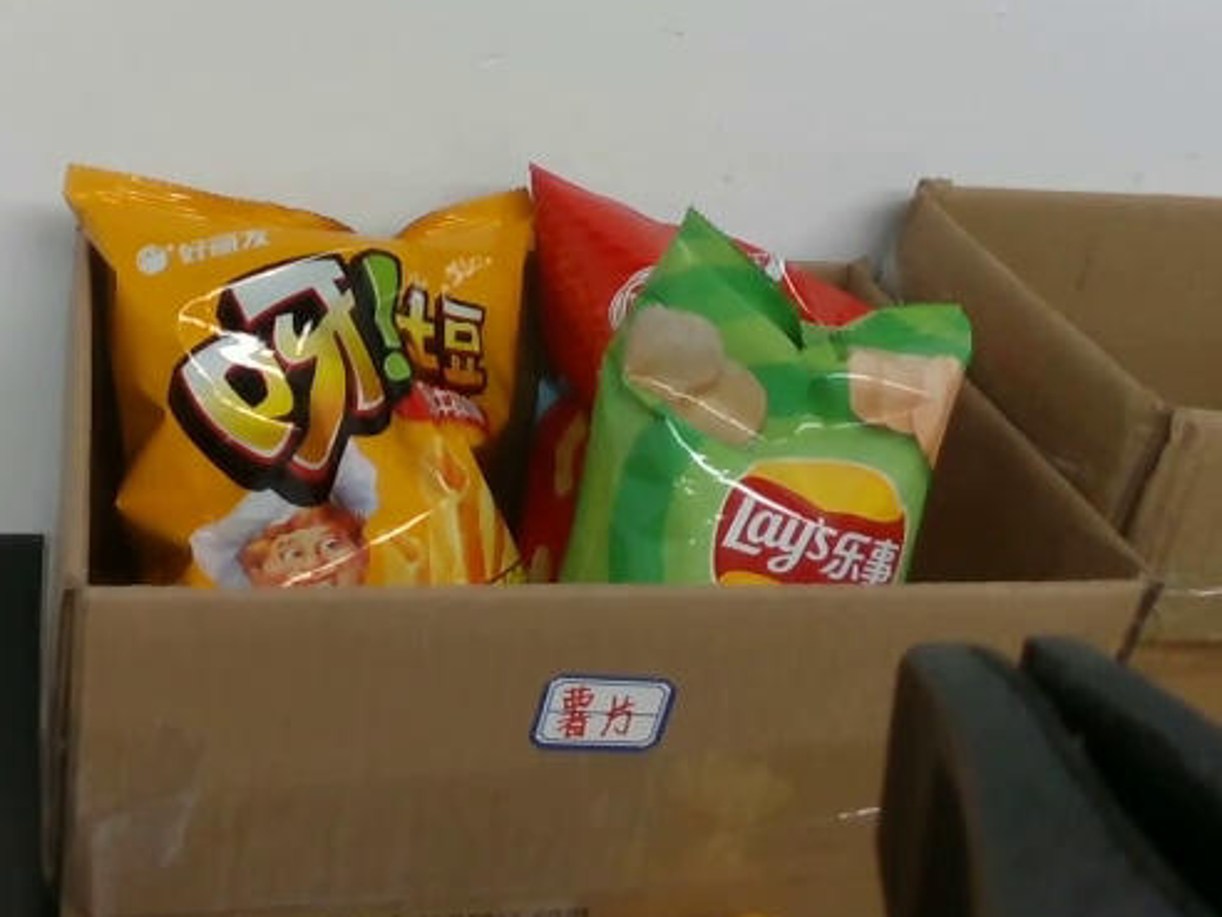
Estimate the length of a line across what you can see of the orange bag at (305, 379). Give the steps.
Physical size ≈ 14.5 cm
Opposite edges: (116, 375), (513, 384)
Apparent size = sqrt((513 - 116)^2 + (384 - 375)^2) = 397 px
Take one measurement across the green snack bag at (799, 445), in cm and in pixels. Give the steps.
Physical size ≈ 11.0 cm
Opposite edges: (599, 387), (928, 483)
Apparent size = sqrt((928 - 599)^2 + (483 - 387)^2) = 343 px
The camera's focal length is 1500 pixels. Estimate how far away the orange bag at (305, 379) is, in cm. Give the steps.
Distance = focal length * physical size / apparent size = 1500 * 14.5 / 397 = 54.8 cm
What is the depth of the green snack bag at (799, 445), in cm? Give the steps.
Distance = focal length * physical size / apparent size = 1500 * 11.0 / 343 = 48.1 cm
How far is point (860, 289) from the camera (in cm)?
60.9
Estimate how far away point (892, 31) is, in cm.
57.8
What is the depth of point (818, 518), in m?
0.464
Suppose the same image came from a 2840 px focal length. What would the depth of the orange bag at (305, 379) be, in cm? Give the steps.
Distance = focal length * physical size / apparent size = 2840 * 14.5 / 397 = 103.7 cm
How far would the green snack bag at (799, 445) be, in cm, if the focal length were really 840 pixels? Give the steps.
Distance = focal length * physical size / apparent size = 840 * 11.0 / 343 = 26.9 cm
